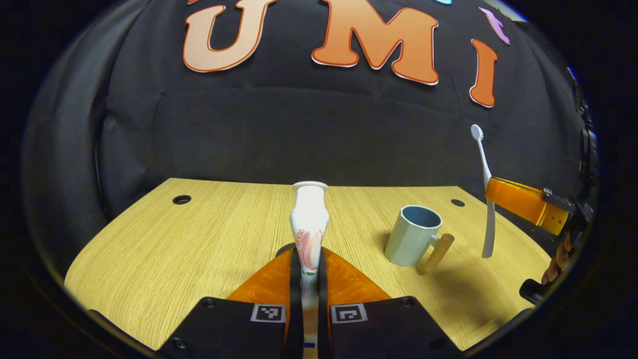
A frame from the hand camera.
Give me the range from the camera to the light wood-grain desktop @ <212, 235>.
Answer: 14.1 inches
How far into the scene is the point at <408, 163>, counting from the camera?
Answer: 24.2 inches
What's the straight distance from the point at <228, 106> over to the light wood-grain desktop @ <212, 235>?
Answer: 15.8 inches
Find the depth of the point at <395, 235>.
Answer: 12.8 inches
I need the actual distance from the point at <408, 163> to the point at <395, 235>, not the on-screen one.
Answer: 15.0 inches
